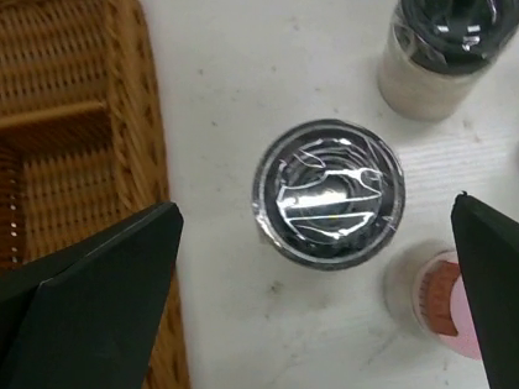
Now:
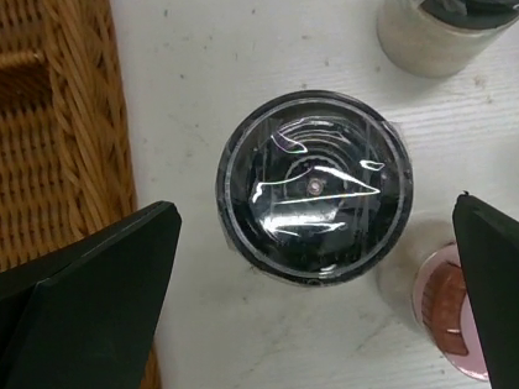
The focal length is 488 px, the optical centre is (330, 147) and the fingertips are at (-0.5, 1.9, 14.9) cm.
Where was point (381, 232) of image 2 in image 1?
[381, 226]
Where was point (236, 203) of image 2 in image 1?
[268, 206]
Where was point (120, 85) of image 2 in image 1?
[162, 132]
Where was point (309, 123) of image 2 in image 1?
[324, 144]
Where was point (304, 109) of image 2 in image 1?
[320, 134]
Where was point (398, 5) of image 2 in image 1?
[394, 60]
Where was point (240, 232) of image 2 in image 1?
[270, 229]
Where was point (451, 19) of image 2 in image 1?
[435, 67]
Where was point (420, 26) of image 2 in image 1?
[412, 76]
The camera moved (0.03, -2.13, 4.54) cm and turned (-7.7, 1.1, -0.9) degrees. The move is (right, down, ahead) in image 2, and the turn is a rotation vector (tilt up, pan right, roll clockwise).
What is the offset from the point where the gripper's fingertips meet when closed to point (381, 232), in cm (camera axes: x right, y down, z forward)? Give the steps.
In image 1: (381, 226)
Lens distortion: small
Corrected for the turn = (381, 226) rotated by (7.7, -1.1, 0.9) degrees = (370, 160)
Shift in y = 160 - 232 = -72 px
Pixels from centre = 160 - 147 = 13 px
Depth = (focal length × move down - pixels from centre × move ahead) / shift = (488 × (-2.13) - 13 × 4.54) / (-72) = (-1039.44 - 59.02) / (-72) = -1098.46 / (-72) = 15.3 cm
Right of the camera = (x - centre x) × depth / focal length = (381 - 330) × 15.3 / 488 = 1.6 cm
Down from the camera = (y - centre y) × depth / focal length = (232 - 147) × 15.3 / 488 = 2.7 cm
From the fingertips = (right, down, depth) - fingertips = (1.6, 2.7, 15.3) - (-0.5, 1.9, 14.9) = (2.1, 0.8, 0.4) cm
Between the fingers? maybe
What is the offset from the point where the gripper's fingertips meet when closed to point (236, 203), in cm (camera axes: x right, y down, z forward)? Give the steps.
In image 1: (268, 206)
Lens distortion: small
Corrected for the turn = (268, 206) rotated by (7.7, -1.1, 0.9) degrees = (259, 139)
Shift in y = 139 - 203 = -64 px
Pixels from centre = 139 - 147 = -8 px
Depth = (focal length × move down - pixels from centre × move ahead) / shift = (488 × (-2.13) - (-8) × 4.54) / (-64) = (-1039.44 - (-36.32)) / (-64) = -1003.12 / (-64) = 15.7 cm
Right of the camera = (x - centre x) × depth / focal length = (236 - 330) × 15.7 / 488 = -3.0 cm
Down from the camera = (y - centre y) × depth / focal length = (203 - 147) × 15.7 / 488 = 1.8 cm
From the fingertips = (right, down, depth) - fingertips = (-3.0, 1.8, 15.7) - (-0.5, 1.9, 14.9) = (-2.5, -0.1, 0.8) cm
Between the fingers? maybe
